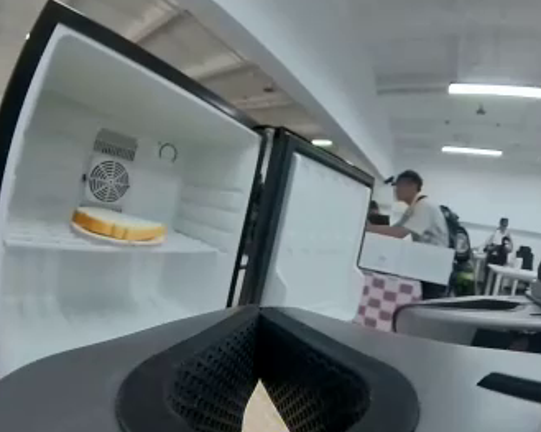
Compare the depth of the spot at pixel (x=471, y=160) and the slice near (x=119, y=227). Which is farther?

spot at pixel (x=471, y=160)

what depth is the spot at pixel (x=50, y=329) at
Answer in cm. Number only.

29.9

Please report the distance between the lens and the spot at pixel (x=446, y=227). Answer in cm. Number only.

164.9

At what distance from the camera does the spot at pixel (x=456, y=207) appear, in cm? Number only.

478.0

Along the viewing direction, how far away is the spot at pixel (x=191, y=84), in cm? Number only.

31.0

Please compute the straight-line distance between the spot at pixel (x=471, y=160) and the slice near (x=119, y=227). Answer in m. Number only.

6.436

